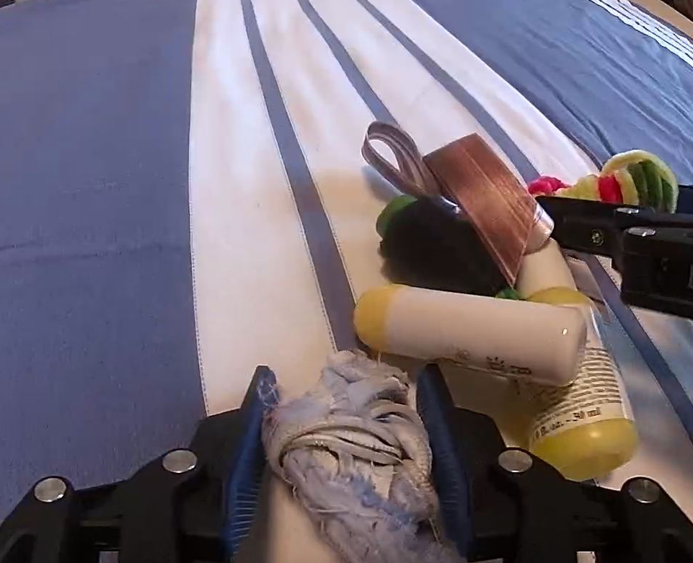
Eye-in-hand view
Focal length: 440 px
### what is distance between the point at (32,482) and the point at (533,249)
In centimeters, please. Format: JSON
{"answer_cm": 16.8}

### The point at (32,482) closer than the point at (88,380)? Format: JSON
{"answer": true}

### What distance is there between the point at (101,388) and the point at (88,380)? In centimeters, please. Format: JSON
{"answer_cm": 0.6}

